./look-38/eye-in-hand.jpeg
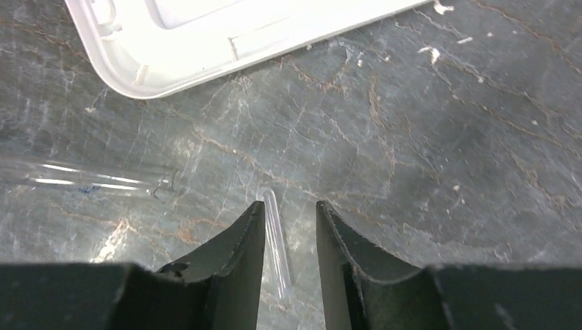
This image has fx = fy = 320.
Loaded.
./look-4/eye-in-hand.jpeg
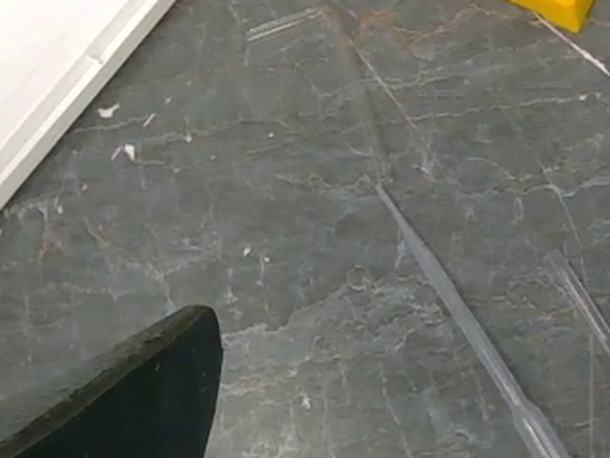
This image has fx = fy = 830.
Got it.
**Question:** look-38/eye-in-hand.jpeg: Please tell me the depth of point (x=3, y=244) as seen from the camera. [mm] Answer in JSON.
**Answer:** {"answer_mm": 247}

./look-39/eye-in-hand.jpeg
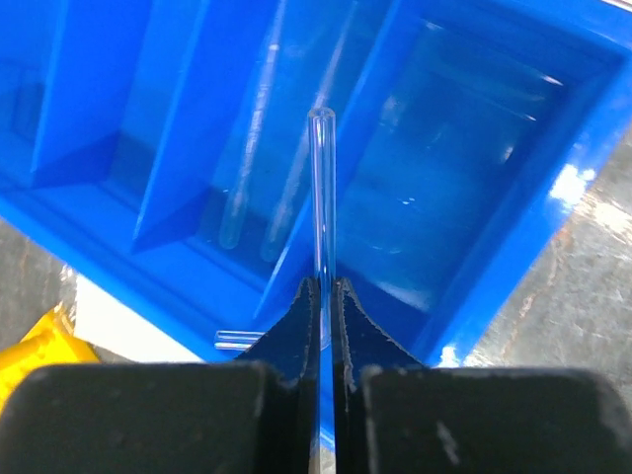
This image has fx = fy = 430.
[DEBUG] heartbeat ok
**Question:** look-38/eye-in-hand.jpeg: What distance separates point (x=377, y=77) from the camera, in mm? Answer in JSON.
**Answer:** {"answer_mm": 187}

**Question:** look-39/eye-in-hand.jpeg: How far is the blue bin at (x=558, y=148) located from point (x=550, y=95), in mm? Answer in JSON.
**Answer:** {"answer_mm": 69}

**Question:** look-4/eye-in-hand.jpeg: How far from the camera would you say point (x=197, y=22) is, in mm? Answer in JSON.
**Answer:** {"answer_mm": 427}

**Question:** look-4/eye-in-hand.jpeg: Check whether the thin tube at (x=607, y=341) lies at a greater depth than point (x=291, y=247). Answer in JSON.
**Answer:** {"answer": false}

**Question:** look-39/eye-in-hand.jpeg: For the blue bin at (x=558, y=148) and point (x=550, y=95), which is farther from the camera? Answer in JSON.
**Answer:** {"answer": "point (x=550, y=95)"}

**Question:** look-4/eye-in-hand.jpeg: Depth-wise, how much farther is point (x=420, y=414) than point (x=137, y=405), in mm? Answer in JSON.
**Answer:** {"answer_mm": 226}

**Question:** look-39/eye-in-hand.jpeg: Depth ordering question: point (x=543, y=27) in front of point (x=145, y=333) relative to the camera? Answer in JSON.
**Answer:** {"answer": true}

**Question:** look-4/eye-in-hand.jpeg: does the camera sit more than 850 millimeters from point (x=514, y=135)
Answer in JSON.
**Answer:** {"answer": false}

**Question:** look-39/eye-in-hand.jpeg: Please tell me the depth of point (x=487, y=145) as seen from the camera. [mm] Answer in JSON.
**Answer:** {"answer_mm": 216}

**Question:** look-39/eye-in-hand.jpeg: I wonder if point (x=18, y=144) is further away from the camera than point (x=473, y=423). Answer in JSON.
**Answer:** {"answer": true}

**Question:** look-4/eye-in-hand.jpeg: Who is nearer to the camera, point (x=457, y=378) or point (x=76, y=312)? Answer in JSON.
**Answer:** {"answer": "point (x=457, y=378)"}

